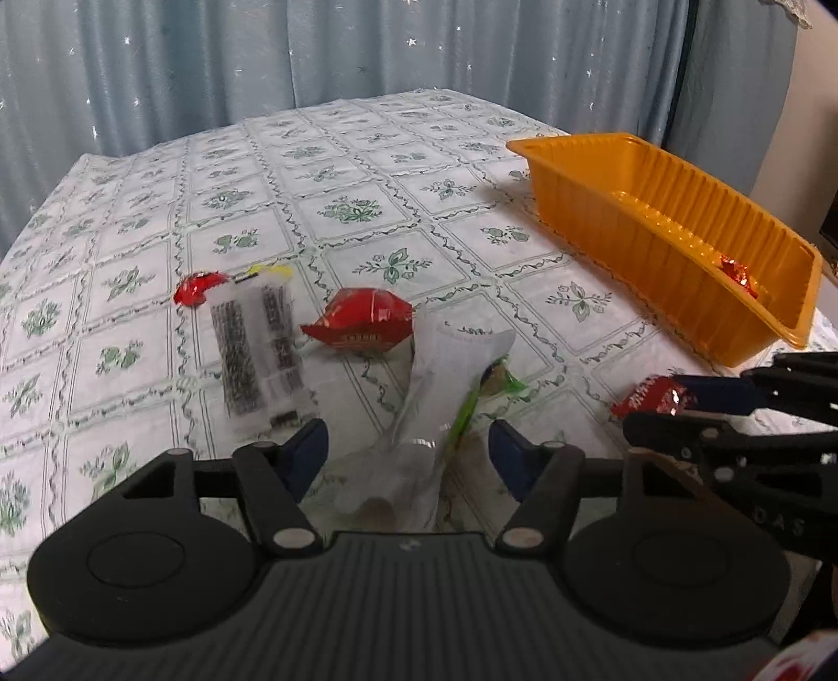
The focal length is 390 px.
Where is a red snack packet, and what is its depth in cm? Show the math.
Position in the image: (362, 318)
Edge pixels: (319, 318), (412, 320)
Size in pixels = √((412 − 319)² + (320 − 318)²) = 93 px
Actual size ≈ 4.4 cm
Distance from the camera = focal length × actual size ÷ size in pixels = 390 × 4.4 ÷ 93 = 18.5 cm
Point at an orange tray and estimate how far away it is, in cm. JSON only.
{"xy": [621, 230], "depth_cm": 23.3}
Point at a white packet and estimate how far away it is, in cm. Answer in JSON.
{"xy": [266, 393], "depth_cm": 17.2}
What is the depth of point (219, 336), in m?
0.187
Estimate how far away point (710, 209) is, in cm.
29.8
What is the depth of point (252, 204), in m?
0.329
